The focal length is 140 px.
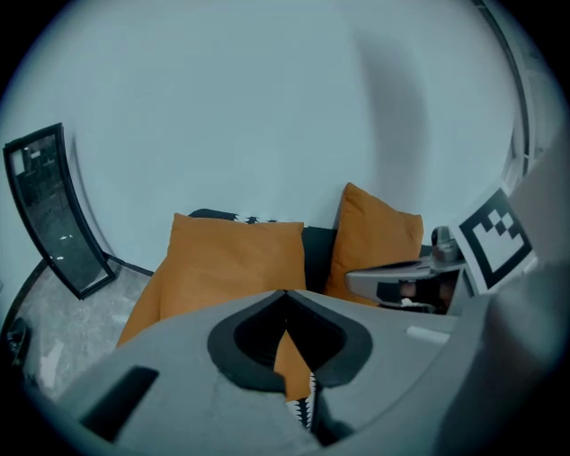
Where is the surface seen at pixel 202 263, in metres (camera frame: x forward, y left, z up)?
(0.281, 0.190, -0.082)

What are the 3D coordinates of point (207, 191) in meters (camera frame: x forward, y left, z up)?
(0.395, 0.251, 0.118)

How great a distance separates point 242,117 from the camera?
28.5cm

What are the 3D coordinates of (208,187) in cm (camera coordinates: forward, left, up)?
(38.9, 24.4, 12.8)

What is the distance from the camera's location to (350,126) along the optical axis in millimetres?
304

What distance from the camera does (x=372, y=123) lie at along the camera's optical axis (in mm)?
295

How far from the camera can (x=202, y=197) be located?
40.6cm

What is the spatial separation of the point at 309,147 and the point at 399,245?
42.2 centimetres

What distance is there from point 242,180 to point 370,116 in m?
0.43

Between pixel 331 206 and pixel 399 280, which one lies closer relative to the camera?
pixel 399 280

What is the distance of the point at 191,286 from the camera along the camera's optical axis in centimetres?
25.2

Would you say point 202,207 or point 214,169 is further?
point 202,207

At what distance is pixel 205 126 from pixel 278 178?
25.7 cm

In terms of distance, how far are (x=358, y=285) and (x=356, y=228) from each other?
10.47 inches

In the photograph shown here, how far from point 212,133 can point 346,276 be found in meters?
0.45

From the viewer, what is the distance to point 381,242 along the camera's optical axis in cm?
36.0

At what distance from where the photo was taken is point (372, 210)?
1.173 ft

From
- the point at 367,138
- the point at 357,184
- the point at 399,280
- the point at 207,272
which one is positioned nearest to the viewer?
the point at 399,280

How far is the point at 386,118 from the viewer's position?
11.03 inches

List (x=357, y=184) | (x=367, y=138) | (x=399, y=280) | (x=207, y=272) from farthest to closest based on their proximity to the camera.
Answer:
(x=357, y=184)
(x=367, y=138)
(x=207, y=272)
(x=399, y=280)

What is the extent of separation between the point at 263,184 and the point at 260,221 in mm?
124

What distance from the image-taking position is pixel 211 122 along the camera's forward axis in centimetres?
28.4

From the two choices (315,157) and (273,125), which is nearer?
(273,125)
